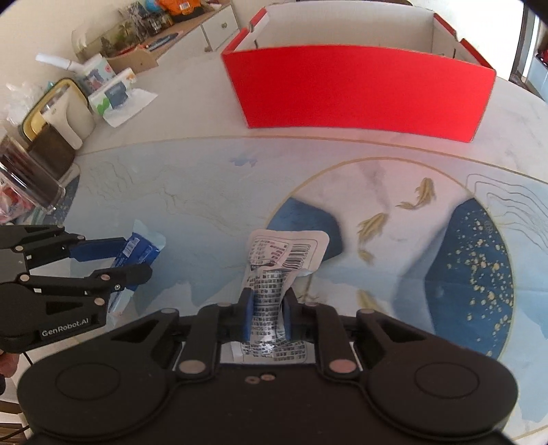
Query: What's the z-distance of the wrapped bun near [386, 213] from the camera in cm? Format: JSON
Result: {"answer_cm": null}
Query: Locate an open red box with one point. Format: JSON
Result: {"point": [360, 89]}
